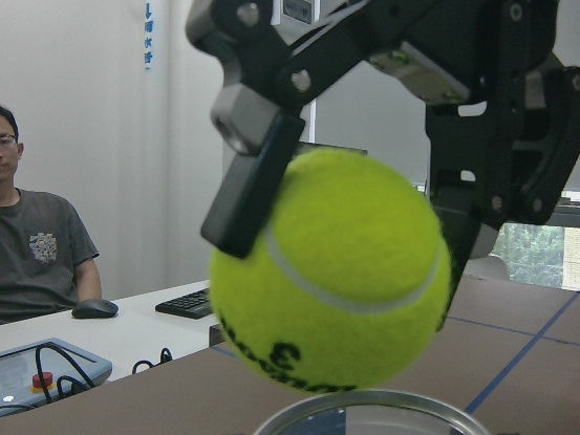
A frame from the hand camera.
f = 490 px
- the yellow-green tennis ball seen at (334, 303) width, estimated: 65 mm
